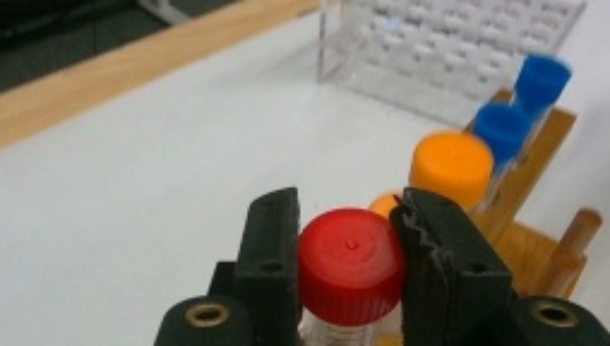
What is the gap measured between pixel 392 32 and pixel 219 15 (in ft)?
0.796

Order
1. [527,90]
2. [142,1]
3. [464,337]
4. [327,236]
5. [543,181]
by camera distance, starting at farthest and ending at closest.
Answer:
[142,1], [543,181], [527,90], [327,236], [464,337]

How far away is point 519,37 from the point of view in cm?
31.5

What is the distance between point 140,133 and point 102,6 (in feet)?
5.761

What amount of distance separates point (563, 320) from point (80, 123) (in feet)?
1.141

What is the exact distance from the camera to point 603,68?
0.428 metres

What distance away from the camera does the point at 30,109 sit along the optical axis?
401 millimetres

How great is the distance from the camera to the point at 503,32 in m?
0.319

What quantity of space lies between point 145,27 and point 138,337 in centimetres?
170.0

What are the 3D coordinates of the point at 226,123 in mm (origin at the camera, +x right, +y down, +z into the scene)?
(-53, -33, 359)

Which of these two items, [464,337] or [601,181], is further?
[601,181]

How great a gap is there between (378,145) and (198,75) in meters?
0.153

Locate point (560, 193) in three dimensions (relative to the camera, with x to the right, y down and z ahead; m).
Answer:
(0.155, 0.013, 0.316)

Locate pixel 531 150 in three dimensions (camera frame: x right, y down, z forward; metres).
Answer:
(0.089, -0.009, 0.207)

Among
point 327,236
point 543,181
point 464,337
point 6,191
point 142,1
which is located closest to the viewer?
point 464,337

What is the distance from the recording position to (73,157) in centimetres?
32.7

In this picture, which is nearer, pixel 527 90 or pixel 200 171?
pixel 527 90

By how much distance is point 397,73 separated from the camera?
1.168ft

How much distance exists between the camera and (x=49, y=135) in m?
0.343

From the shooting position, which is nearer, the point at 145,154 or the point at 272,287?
the point at 272,287

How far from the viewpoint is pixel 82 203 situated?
296mm

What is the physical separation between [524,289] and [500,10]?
0.190 metres

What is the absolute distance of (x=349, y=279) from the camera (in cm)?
8.6
